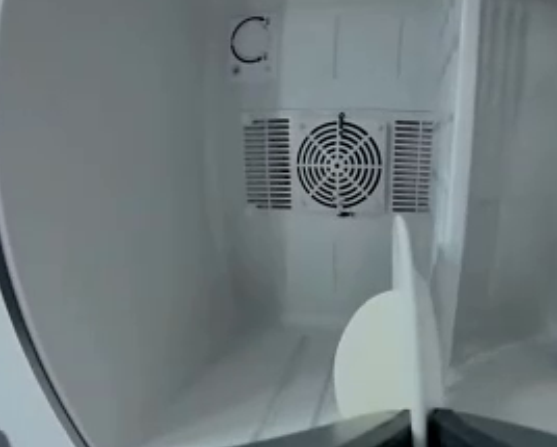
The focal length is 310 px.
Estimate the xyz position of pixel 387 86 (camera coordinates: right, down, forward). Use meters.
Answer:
(0.090, -0.129, 0.272)

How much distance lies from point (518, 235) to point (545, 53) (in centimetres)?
18.7

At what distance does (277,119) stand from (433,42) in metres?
0.16

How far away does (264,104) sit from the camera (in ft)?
1.06

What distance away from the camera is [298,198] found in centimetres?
32.6

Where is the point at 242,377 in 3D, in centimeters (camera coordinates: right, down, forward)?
(-4.0, 13.5, 28.2)

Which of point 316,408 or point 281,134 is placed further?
point 281,134

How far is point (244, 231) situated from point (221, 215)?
2.9 cm

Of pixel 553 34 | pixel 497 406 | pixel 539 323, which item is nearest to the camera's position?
pixel 497 406

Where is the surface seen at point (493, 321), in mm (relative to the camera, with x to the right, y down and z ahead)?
(221, 106, 269)

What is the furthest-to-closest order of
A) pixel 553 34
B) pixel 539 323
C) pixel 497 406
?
1. pixel 539 323
2. pixel 553 34
3. pixel 497 406

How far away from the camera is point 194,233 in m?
0.33

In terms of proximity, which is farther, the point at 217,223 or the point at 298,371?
the point at 217,223

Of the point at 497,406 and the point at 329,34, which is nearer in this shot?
the point at 497,406

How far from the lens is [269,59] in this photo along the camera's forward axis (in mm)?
311

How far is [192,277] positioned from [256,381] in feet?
0.37

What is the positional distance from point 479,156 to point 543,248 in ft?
0.40

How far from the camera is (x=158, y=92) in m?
0.28

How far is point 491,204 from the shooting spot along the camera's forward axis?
254 millimetres

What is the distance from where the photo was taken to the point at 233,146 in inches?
13.46

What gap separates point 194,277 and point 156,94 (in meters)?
0.16

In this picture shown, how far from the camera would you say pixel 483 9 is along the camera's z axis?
221 mm

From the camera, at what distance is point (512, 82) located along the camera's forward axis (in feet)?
0.74
